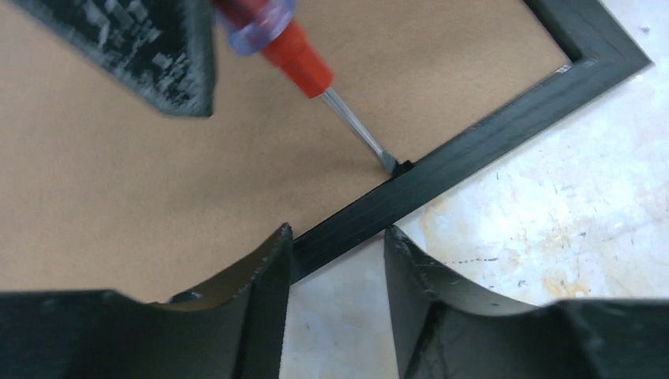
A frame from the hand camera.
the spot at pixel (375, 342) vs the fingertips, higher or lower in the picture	lower
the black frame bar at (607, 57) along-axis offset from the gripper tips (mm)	39
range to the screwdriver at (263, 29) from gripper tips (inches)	3.7
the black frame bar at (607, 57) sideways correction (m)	right by 0.101
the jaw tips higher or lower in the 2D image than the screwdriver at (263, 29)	lower
